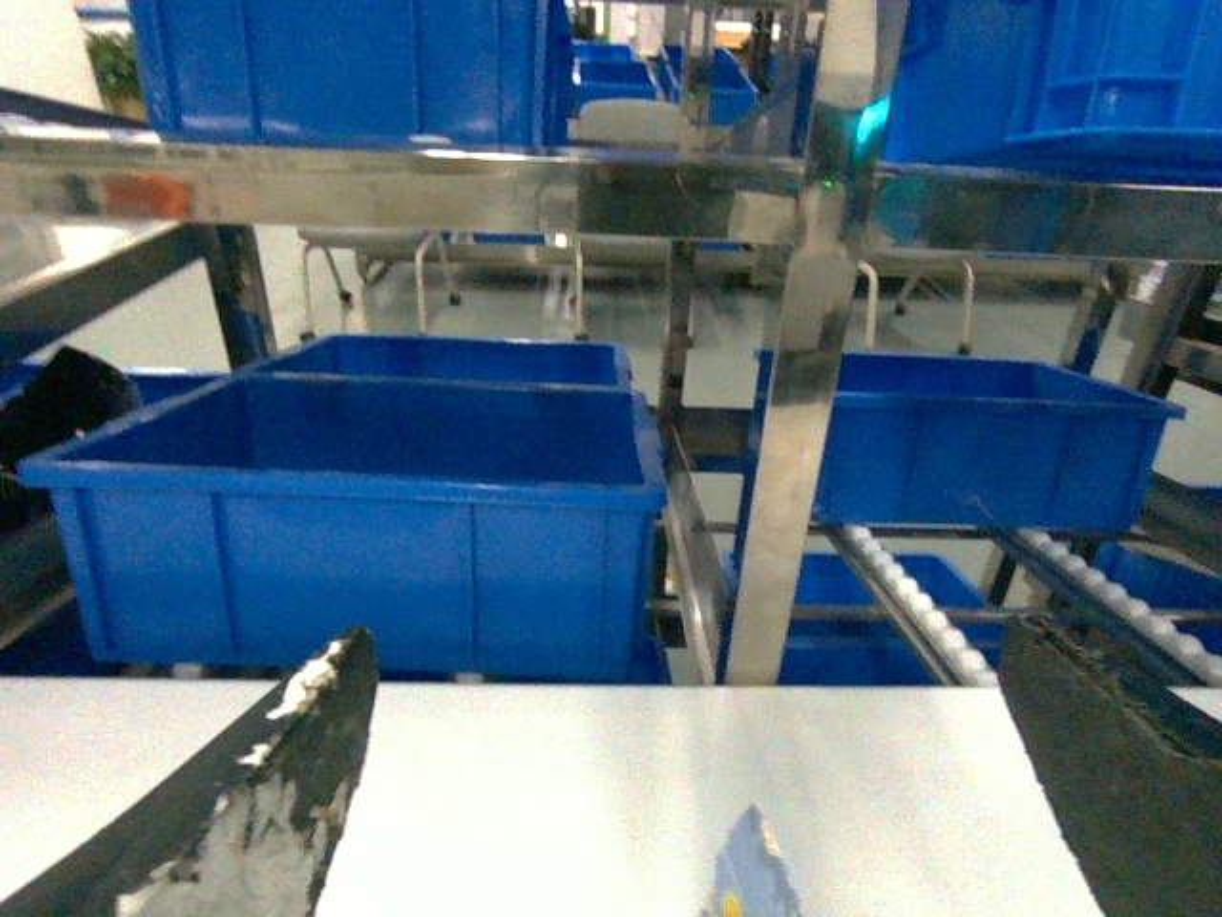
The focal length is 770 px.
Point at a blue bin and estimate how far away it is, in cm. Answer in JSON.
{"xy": [243, 520], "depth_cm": 56.1}
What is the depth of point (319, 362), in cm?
111.6
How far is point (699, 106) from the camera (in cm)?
102.7
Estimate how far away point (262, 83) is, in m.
0.61
